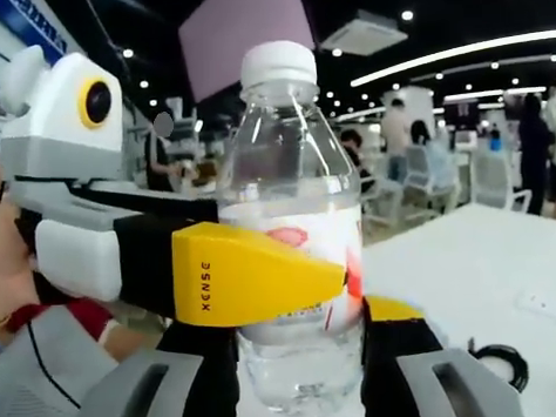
**Question:** Would you say the point at [469, 80] is behind the point at [197, 53], depth-wise, from the camera's view? (Y/N)
**Answer:** Y

**Question:** From where the camera sits, does the point at [112, 121] lie nearer than the point at [370, 311]? (Y/N)
**Answer:** N

**Question:** What's the depth to the point at [307, 315]?
**Answer:** 3.2 inches

**Question:** Along the viewing direction, how far away is the point at [196, 31]?
**Answer:** 26.9 inches

**Question:** Along the viewing direction, how far away is the point at [483, 226]?
**Answer:** 24.9 inches

